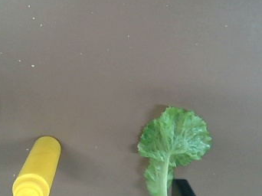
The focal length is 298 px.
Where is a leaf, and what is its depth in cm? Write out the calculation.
Position in the image: (174, 142)
Opposite edges: (145, 181), (194, 113)
Span in the image = sqrt((194 - 145)**2 + (181 - 113)**2) = 84 px
Physical span ~ 14.6 cm
Depth = focal length * physical span / span in the image = 298 * 14.6 / 84 = 51.8 cm
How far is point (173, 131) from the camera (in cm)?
50.1
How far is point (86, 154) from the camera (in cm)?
52.3
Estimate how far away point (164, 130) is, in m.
0.497
